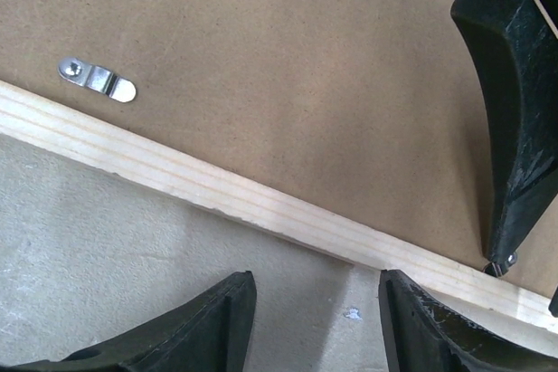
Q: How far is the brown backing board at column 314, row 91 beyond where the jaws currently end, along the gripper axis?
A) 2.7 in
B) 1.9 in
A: A
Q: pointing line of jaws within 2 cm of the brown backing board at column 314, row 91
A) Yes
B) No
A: B
